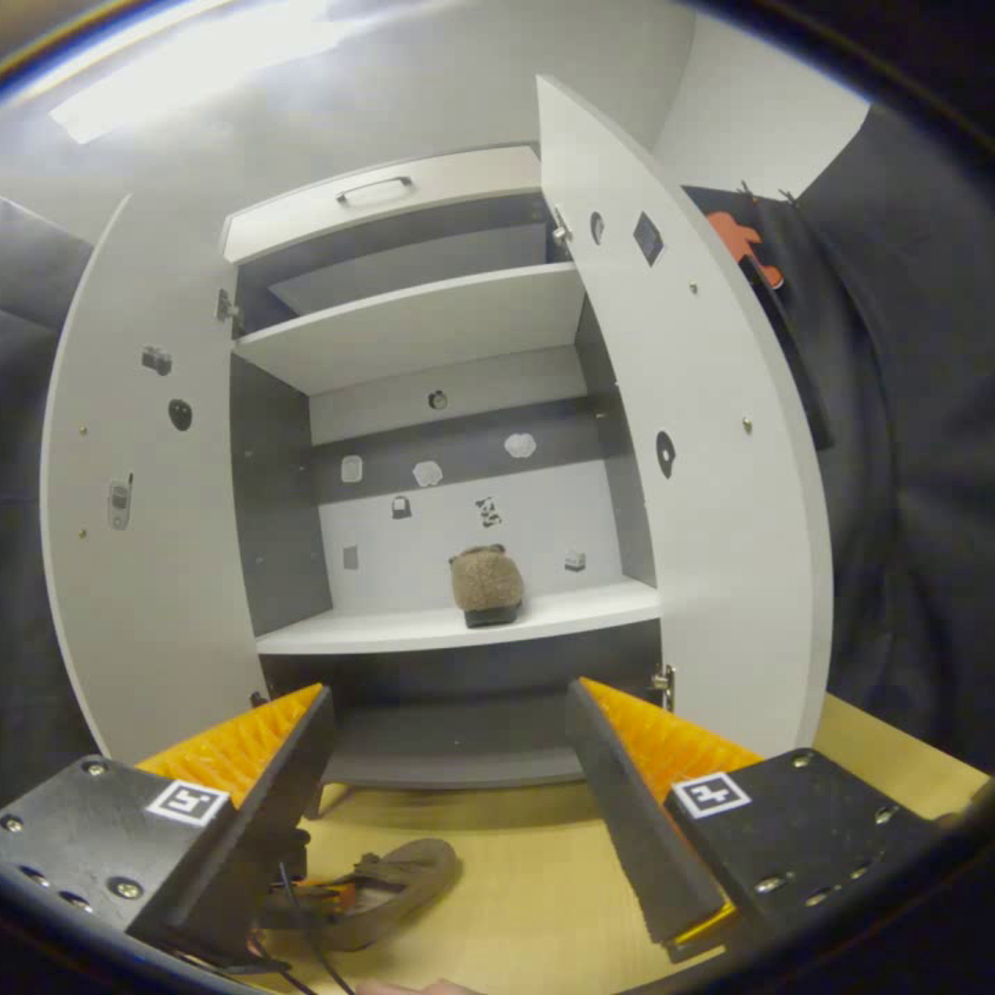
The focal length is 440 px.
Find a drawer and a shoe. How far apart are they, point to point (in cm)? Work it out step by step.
Drawer: pixel (384, 191), depth ≈ 49.8 cm
Shoe: pixel (482, 571), depth ≈ 43.9 cm
Offset across the image ≈ 62.3 cm
Depth offset = 49.8 − 43.9 = 5.9 cm
Straight-line distance = √(offset across the image² + depth offset²) = √(62.3² + 5.9²) = 62.6 cm
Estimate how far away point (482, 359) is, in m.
0.744
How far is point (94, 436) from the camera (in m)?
0.289
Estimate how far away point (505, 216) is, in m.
0.523
